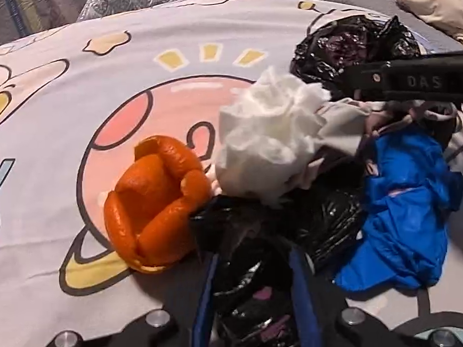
For a 10 cm opening, is the crumpled white tissue narrow enough? Write 1 for yes and 0 for no.
1
the blue glove or the crumpled white tissue nearer to camera
crumpled white tissue
What's nearer the camera in this picture, the black trash bag or the cartoon bedsheet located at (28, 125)?
black trash bag
